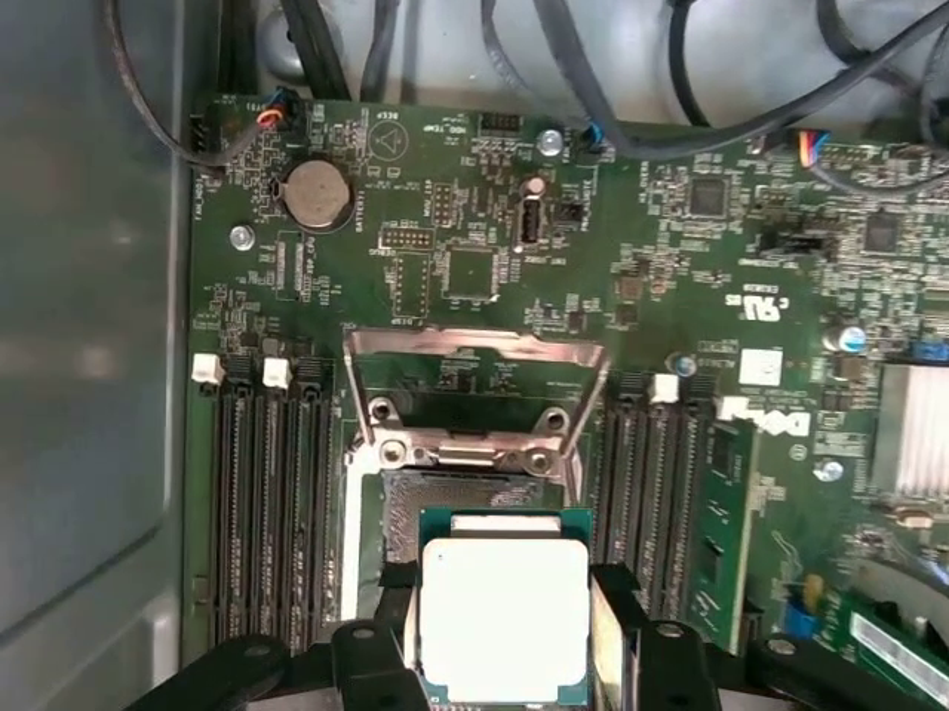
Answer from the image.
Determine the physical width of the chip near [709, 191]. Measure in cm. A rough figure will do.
1cm
